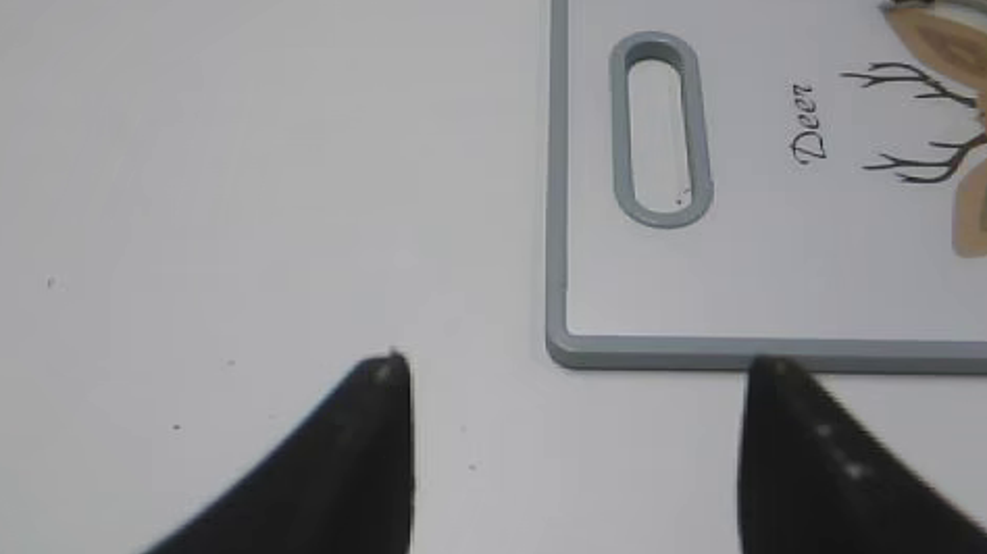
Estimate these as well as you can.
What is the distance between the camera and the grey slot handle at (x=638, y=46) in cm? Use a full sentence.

The distance between the lens and the grey slot handle at (x=638, y=46) is 47.3cm.

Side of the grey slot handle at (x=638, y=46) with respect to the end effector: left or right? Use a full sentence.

To line up with the grey slot handle at (x=638, y=46), the gripper must shift right.

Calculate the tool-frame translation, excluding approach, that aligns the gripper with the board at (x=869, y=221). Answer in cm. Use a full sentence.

The in-plane displacement from the gripper axis to the board at (x=869, y=221) amounts to 12.0cm to the right and 9.4cm down.

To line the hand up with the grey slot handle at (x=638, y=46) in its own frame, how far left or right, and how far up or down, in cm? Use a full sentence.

Aligning the claw with the grey slot handle at (x=638, y=46) in the end effector's frame takes 3.3cm to the right and 4.4cm down.

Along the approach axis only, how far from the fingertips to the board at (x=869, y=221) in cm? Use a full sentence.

The approach-axis offset between the TCP and the board at (x=869, y=221) is 27.3cm.

